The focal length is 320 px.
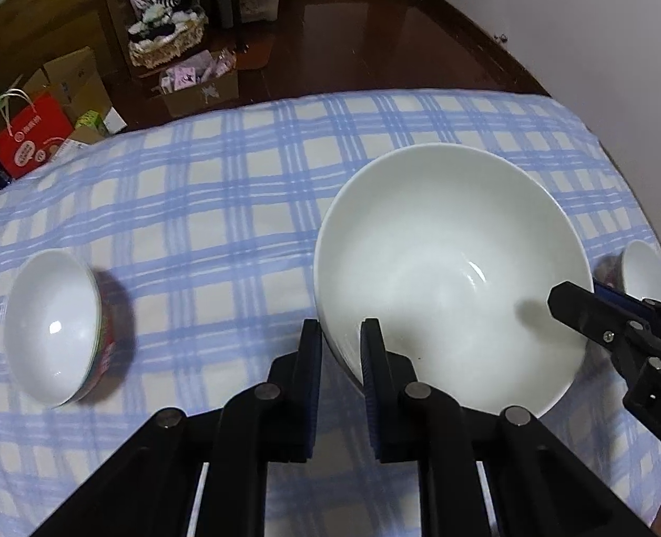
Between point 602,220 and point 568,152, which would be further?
point 568,152

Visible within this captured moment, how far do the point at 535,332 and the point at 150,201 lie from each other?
27.5 cm

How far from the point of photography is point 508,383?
132mm

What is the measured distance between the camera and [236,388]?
18.4cm

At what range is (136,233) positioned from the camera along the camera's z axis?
0.215 m

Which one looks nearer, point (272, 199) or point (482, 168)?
point (482, 168)

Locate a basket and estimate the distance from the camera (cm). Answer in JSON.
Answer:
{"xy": [168, 35], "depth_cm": 70.3}

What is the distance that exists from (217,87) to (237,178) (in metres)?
0.746

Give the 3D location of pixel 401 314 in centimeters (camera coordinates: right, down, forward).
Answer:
(3.6, 2.4, 16.4)

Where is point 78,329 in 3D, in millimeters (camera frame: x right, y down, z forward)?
(-191, 50, 189)

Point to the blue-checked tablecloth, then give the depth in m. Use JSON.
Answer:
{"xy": [221, 198], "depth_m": 0.230}

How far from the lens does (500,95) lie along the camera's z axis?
32.0 cm

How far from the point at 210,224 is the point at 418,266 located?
0.147 meters

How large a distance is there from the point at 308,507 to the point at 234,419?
14.4 cm

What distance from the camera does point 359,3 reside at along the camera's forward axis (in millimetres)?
1238

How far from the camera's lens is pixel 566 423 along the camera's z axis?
0.177 meters

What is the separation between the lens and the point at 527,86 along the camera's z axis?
97.8 centimetres

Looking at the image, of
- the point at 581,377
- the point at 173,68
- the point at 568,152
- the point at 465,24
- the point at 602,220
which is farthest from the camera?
the point at 465,24

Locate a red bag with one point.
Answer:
[31,140]

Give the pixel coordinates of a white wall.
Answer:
(610,9)

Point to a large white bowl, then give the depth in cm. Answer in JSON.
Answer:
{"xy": [447, 271], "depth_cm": 16.9}

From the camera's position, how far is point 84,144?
0.557 meters
